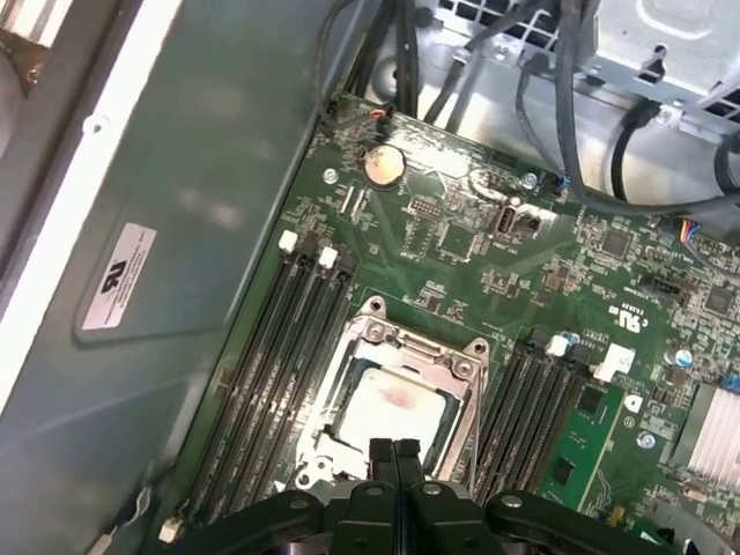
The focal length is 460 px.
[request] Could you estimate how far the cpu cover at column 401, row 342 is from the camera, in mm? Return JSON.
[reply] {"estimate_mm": 223}
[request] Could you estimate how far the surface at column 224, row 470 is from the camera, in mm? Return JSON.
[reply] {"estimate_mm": 227}
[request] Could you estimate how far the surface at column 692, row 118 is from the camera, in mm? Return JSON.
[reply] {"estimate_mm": 244}
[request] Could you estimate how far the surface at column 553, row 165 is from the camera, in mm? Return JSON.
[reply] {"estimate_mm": 241}
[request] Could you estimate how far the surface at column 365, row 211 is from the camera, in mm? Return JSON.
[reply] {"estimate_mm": 233}
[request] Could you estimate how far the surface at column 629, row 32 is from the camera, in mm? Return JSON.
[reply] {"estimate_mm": 151}
